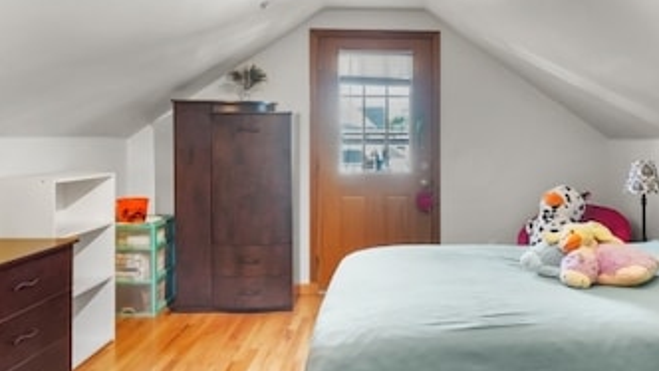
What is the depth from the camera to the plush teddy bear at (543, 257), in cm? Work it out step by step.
Edges: (519, 259), (561, 259)
Actual size across the view ≈ 16.2 cm
Apparent size = 561 - 519 = 42 px
Focal length ≈ 530 px
Distance from the camera = focal length * actual size / apparent size = 530 * 16.2 / 42 = 204.4 cm
